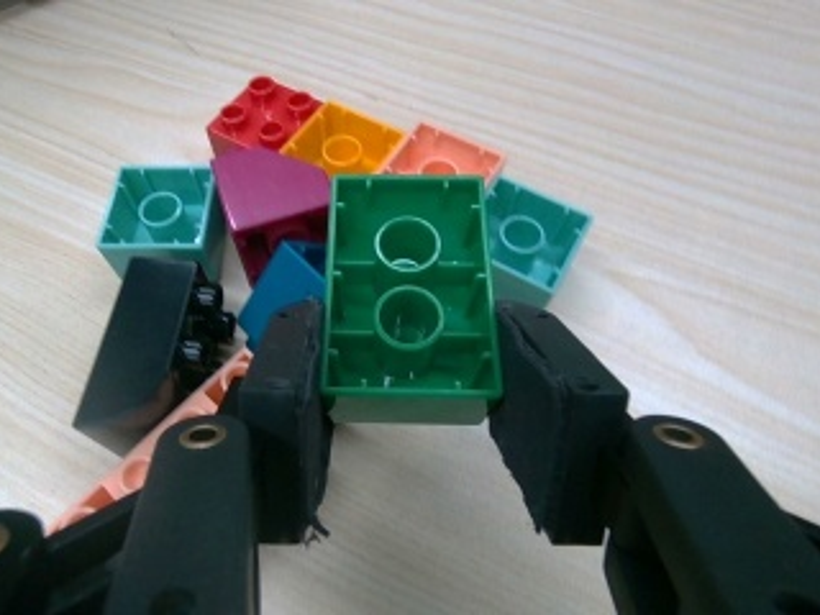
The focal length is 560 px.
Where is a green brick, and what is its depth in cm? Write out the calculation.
Pixel: (411, 370)
Opposite edges: (326, 298), (490, 298)
Apparent size = 490 - 326 = 164 px
True size: about 2.7 cm
Distance = focal length * true size / apparent size = 560 * 2.7 / 164 = 9.2 cm
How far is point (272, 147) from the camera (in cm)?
18.5
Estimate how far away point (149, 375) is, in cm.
13.3
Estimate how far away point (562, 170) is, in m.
0.205
